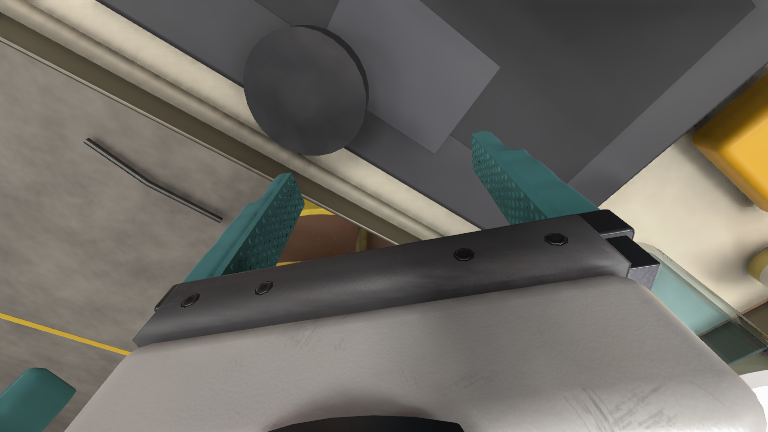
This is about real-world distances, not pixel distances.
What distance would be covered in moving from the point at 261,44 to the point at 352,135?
0.080m

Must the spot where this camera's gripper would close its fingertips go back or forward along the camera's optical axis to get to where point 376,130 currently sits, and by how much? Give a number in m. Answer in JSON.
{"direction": "forward", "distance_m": 0.060}

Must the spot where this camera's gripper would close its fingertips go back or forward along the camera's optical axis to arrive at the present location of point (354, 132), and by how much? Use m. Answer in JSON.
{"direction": "forward", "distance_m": 0.035}

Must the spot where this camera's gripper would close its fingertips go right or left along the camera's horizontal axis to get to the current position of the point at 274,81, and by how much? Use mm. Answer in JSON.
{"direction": "left", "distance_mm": 72}

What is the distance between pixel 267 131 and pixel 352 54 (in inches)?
3.29

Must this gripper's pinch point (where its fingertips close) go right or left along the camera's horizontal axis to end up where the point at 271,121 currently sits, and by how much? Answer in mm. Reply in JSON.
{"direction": "left", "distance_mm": 81}

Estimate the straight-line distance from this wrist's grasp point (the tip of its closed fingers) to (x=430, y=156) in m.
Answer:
0.086

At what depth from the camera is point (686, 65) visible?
8.54 inches

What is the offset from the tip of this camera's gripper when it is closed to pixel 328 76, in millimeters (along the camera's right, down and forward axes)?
(-36, -64, 9)

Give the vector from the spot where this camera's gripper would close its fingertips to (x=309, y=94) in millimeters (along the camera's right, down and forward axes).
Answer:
(-48, -52, 9)

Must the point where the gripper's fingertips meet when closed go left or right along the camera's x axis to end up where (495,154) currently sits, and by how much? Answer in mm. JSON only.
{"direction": "right", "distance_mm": 54}

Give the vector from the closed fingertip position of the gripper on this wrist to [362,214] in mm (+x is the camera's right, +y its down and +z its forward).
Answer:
(-20, 27, 99)

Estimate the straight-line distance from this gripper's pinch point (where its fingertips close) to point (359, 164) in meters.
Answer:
0.104

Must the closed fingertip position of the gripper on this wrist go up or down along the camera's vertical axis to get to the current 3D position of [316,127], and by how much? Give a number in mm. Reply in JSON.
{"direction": "up", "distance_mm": 36}

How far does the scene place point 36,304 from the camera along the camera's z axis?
5.237ft

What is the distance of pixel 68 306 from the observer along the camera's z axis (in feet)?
5.263

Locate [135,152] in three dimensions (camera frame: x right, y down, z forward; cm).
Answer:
(-97.0, -24.8, 114.1)

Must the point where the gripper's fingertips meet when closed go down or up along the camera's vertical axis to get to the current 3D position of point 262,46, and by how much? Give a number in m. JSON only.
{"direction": "up", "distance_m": 0.081}

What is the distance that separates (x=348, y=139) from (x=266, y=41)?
8.0 cm

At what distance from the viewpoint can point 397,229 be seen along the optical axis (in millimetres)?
299
